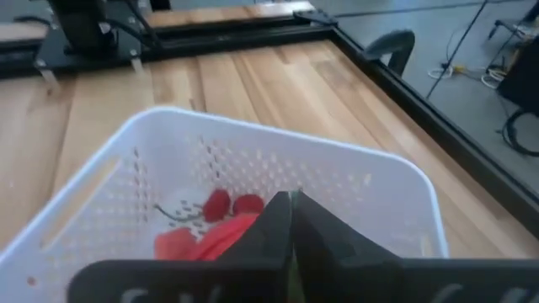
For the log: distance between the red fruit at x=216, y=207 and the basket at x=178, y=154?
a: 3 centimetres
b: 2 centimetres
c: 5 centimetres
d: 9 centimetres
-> c
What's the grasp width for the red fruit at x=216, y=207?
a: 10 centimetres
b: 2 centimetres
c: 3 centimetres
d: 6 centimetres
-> b
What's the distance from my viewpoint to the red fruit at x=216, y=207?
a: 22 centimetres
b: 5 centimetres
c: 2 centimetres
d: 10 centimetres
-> a
